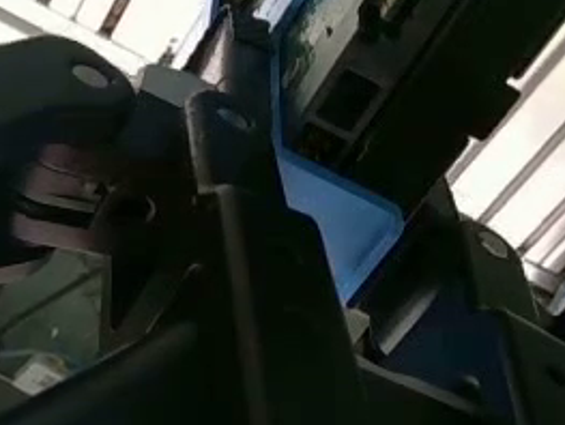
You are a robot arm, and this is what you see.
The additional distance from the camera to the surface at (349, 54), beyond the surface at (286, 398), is 2.0 inches.
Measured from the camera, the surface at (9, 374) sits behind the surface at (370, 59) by 65.9 inches.
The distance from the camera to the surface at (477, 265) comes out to 4.8 inches.
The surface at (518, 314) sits 4.5 inches from the camera.
